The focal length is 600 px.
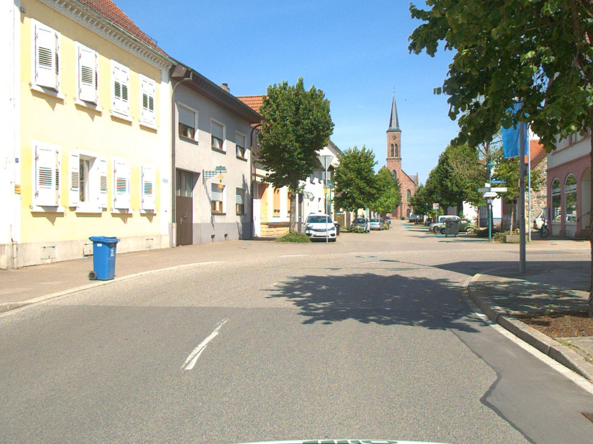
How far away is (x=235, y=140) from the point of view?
3307cm

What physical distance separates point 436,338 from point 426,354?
0.89 m

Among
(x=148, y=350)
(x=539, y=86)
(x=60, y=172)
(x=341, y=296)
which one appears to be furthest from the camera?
(x=60, y=172)

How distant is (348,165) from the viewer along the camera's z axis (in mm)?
61389

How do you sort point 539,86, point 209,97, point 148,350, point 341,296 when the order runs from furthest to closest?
point 209,97 → point 341,296 → point 539,86 → point 148,350

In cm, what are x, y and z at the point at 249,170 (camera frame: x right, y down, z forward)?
(-277, -297, 3592)

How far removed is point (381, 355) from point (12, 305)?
6.60m

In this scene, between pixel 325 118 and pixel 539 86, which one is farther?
pixel 325 118

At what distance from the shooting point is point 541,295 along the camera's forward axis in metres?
10.0

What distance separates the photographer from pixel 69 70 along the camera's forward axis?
58.3ft

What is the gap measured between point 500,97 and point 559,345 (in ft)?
9.52

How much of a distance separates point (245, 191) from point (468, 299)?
25.6m

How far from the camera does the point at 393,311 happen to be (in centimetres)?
951

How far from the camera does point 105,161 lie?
771 inches

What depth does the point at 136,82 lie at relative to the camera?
71.6 feet

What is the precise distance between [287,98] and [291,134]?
5.89 feet

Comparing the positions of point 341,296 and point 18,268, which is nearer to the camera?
point 341,296

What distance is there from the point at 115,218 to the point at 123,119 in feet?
10.8

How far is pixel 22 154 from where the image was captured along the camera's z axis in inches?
618

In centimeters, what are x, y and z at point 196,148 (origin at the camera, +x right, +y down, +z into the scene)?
(-450, -318, 2727)

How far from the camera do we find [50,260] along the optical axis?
16792 mm

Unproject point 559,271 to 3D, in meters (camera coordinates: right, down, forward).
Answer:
(6.11, 1.10, 13.69)
